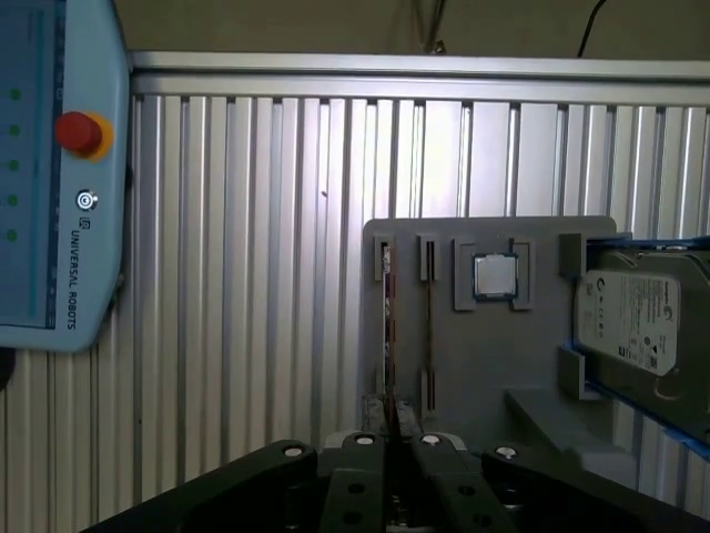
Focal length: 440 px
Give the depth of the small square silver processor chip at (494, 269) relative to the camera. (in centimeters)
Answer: 35
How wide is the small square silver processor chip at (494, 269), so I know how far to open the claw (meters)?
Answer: 0.03
